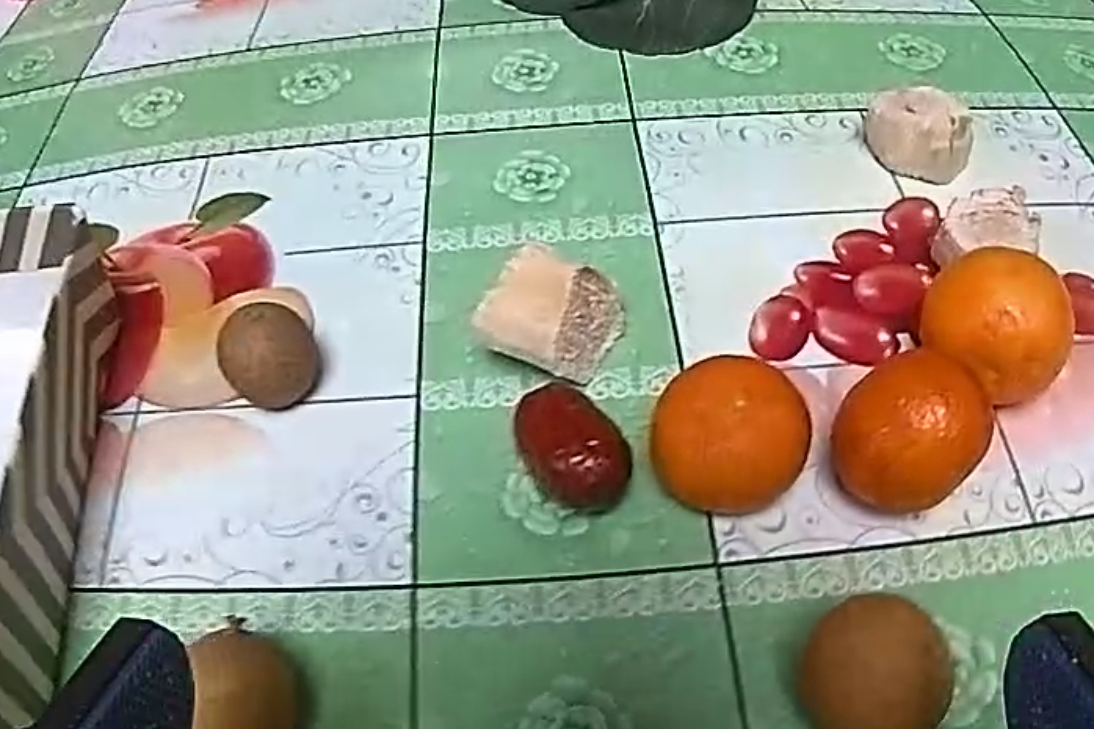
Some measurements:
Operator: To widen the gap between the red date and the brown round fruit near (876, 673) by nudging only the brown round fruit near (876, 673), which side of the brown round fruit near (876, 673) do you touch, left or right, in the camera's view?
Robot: left
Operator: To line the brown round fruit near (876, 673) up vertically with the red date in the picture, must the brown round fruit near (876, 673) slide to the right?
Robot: no
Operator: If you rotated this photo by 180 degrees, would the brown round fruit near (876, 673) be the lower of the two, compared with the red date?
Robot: no
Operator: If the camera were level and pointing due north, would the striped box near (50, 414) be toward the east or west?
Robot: west
